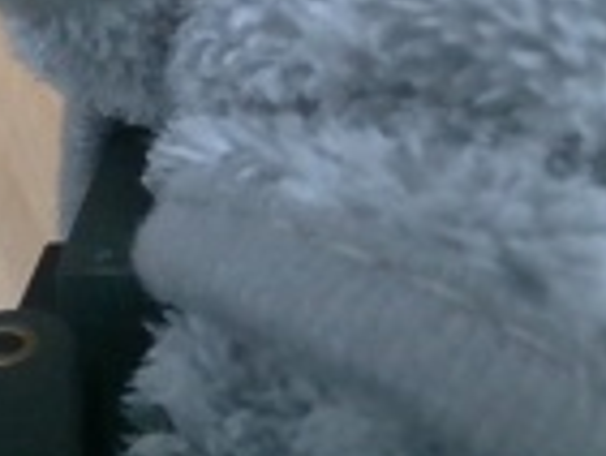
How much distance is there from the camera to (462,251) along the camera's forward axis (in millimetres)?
64

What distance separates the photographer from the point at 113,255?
0.265 ft

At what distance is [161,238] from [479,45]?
2.8 centimetres

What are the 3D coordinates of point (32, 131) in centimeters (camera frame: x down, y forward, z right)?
(-1.9, 17.8, -5.3)

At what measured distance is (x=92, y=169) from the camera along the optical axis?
9.1cm

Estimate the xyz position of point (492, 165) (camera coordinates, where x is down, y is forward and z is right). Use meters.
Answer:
(-0.004, 0.066, 0.013)

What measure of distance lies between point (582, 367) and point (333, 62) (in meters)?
0.03

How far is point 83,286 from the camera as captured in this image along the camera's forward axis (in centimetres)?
7.9

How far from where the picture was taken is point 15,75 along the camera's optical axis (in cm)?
18.3

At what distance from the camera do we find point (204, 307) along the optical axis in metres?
0.07

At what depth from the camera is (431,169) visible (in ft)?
0.22

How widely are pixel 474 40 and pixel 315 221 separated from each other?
0.66 inches

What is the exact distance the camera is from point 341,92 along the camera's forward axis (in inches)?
2.68

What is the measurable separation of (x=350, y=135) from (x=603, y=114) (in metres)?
0.02

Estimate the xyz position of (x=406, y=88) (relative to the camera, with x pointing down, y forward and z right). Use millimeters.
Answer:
(-10, 67, 7)

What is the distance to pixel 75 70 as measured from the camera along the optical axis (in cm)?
8.2

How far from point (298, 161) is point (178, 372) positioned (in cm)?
2.0
